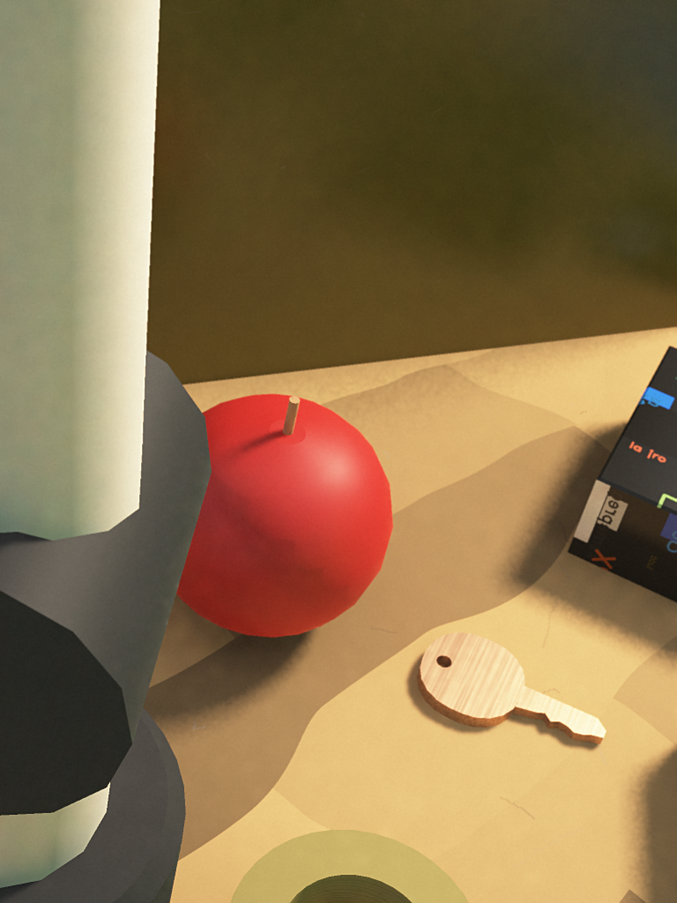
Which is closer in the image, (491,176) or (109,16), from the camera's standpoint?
(109,16)

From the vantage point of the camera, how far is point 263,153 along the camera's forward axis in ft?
1.35

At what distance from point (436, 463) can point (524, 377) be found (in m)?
0.06

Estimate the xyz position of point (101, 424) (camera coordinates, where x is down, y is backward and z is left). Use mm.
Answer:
(-4, -225, 34)

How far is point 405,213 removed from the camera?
446 mm

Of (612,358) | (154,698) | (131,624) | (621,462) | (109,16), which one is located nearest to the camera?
(109,16)

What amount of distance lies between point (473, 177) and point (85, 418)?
0.25 metres

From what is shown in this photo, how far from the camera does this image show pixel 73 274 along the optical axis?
0.20 metres

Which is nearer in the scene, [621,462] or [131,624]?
[131,624]

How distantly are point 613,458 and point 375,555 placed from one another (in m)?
0.09

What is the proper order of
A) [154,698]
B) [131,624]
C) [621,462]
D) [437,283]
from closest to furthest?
1. [131,624]
2. [154,698]
3. [621,462]
4. [437,283]

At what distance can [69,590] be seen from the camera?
22.9 centimetres

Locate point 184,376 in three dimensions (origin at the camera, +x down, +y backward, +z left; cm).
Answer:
(-2.2, -45.9, 4.5)

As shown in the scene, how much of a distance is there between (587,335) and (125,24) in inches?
13.57

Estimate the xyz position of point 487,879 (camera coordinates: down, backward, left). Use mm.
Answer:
(97, -355, -34)

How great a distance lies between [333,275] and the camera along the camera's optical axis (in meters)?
0.45

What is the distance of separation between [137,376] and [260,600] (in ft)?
0.47

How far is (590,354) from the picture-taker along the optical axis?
507 mm

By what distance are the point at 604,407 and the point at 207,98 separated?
0.17 meters

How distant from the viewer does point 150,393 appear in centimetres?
26.5

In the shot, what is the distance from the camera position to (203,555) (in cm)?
36.3

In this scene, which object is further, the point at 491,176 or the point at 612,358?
the point at 612,358

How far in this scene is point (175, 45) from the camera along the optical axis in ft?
1.25
